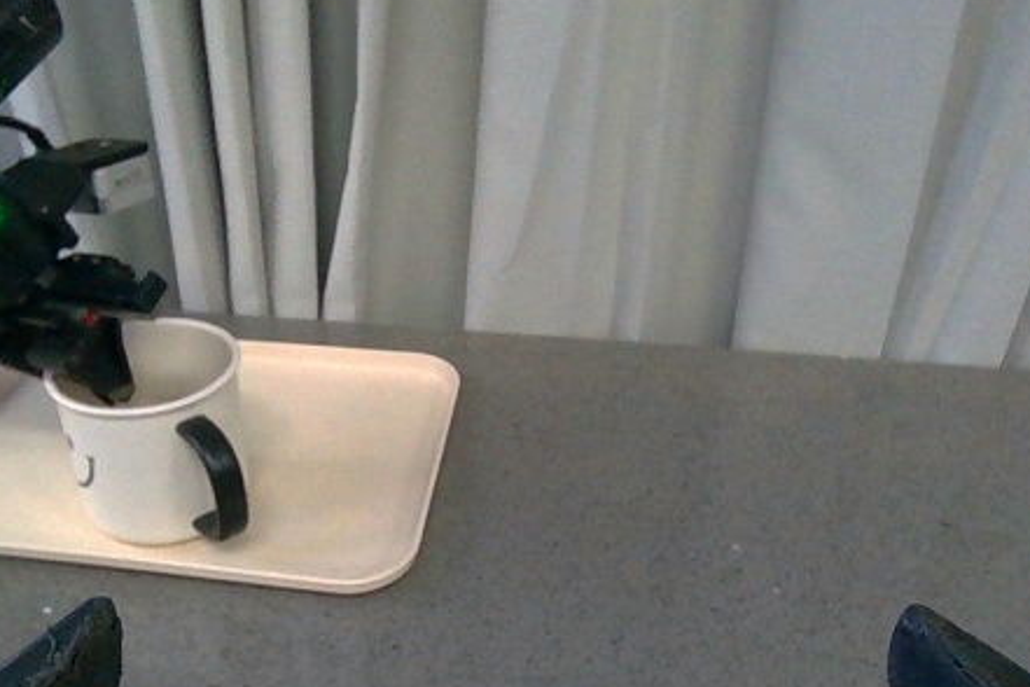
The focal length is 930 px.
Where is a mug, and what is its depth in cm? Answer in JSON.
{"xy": [157, 459], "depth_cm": 44.4}
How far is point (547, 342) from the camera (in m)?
0.675
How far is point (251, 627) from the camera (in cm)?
43.1
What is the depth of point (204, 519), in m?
0.465
